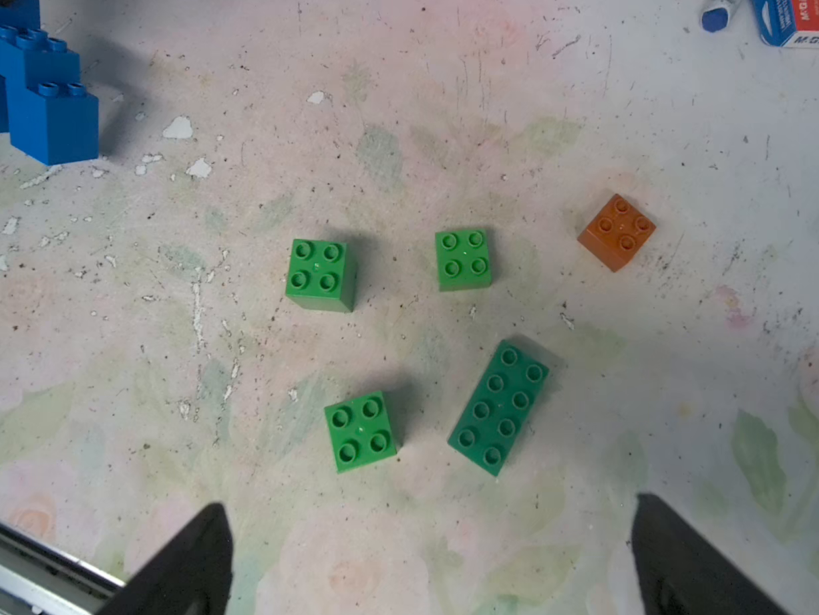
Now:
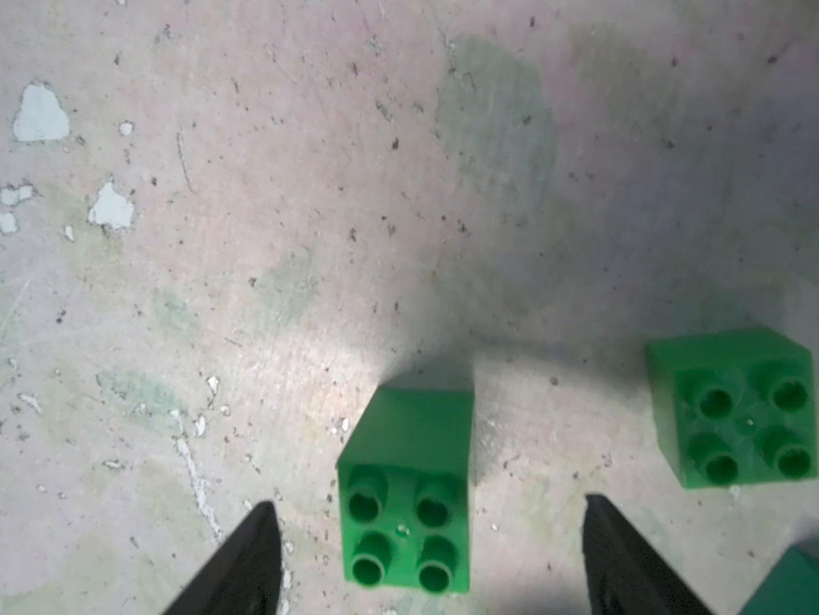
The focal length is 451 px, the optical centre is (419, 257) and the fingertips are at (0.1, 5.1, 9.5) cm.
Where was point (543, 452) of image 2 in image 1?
[386, 294]
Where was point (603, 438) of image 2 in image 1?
[415, 287]
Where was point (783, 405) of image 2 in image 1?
[476, 245]
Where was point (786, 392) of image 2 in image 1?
[479, 240]
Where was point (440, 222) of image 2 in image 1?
[352, 187]
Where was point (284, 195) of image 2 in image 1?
[285, 170]
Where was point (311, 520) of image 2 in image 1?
[259, 332]
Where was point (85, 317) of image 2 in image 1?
[164, 217]
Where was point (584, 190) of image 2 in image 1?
[412, 181]
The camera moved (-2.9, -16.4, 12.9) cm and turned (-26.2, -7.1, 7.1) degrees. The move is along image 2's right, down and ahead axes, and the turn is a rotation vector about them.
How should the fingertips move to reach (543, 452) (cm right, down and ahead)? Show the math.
Same point in image 1: (386, 294)
Lens distortion: small
With the camera's turn undone = (386, 294) rotated by (26.2, 7.1, -7.1) degrees = (434, 80)
Shift in y = 80 − 452 = -372 px
Pixels from centre = 80 − 257 = -177 px
Depth = (focal length × move down − pixels from centre × move ahead) ÷ shift = (451 × (-16.4) − (-177) × 12.9) ÷ (-372) = (-7396.4 − (-2283.3)) ÷ (-372) = -5113.1 ÷ (-372) = 13.7 cm
Right of the camera ≈ 3.8 cm
Down from the camera ≈ 5.6 cm
From the fingertips = (right, down, depth) − fingertips = (3.8, 5.6, 13.7) − (0.1, 5.1, 9.5) = (3.7, 0.5, 4.2) cm
Between the fingers? no
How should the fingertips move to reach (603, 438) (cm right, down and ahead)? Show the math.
Same point in image 1: (415, 287)
Lens distortion: small
With the camera's turn undone = (415, 287) rotated by (26.2, 7.1, -7.1) degrees = (464, 67)
Shift in y = 67 − 438 = -371 px
Pixels from centre = 67 − 257 = -190 px
Depth = (focal length × move down − pixels from centre × move ahead) ÷ shift = (451 × (-16.4) − (-190) × 12.9) ÷ (-371) = (-7396.4 − (-2451)) ÷ (-371) = -4945.4 ÷ (-371) = 13.3 cm
Right of the camera ≈ 5.4 cm
Down from the camera ≈ 4.9 cm
From the fingertips = (right, down, depth) − fingertips = (5.4, 4.9, 13.3) − (0.1, 5.1, 9.5) = (5.3, -0.2, 3.8) cm
Between the fingers? no
